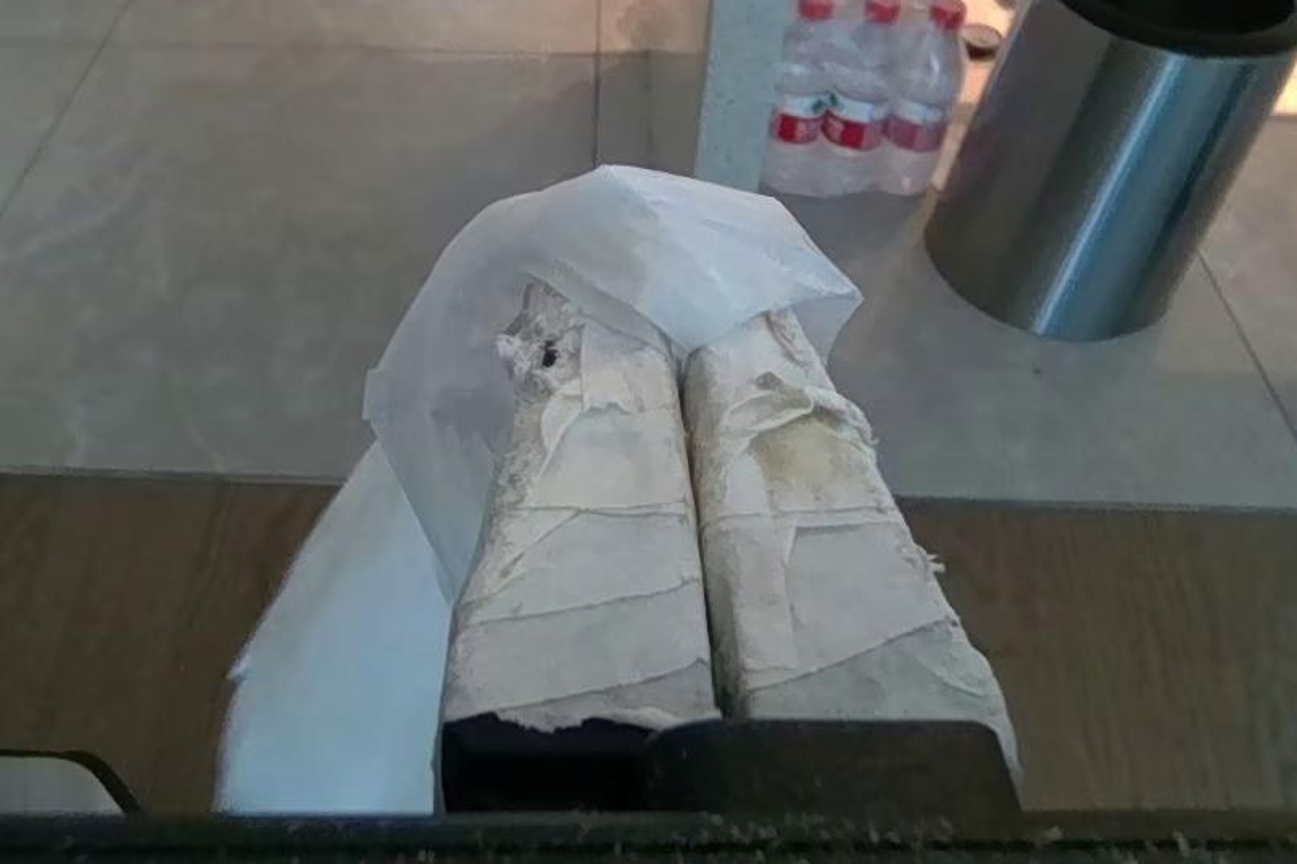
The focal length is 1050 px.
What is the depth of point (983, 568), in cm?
83.9
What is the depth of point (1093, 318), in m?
0.98
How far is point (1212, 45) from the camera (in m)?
0.78
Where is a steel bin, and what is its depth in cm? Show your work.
Location: (1107, 137)
Opposite edges: (994, 68), (1228, 185)
Apparent span = √((1228 − 994)² + (185 − 68)²) = 262 px
Real span ≈ 21.4 cm
Distance from the camera = focal length × real span ÷ apparent span = 1050 × 21.4 ÷ 262 = 85.8 cm
